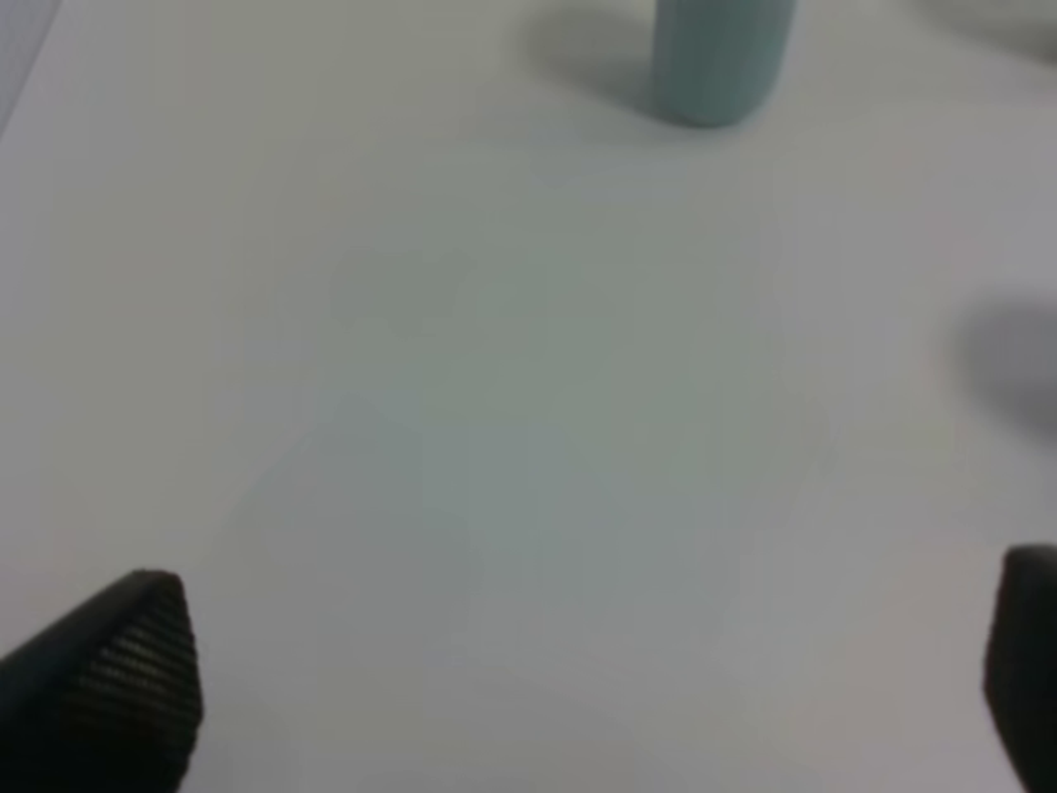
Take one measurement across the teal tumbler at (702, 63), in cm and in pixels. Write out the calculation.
Physical size ≈ 5.7 cm
Opposite edges: (653, 63), (780, 63)
Size in pixels = 780 - 653 = 127 px
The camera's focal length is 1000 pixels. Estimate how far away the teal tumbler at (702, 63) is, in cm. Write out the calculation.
Depth = focal length × physical size / size in pixels = 1000 × 5.7 / 127 = 44.9 cm
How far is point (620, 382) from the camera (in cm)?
38.7
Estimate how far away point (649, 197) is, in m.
0.452
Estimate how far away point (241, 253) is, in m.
0.439
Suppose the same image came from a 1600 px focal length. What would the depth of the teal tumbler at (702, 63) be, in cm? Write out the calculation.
Depth = focal length × physical size / size in pixels = 1600 × 5.7 / 127 = 71.8 cm
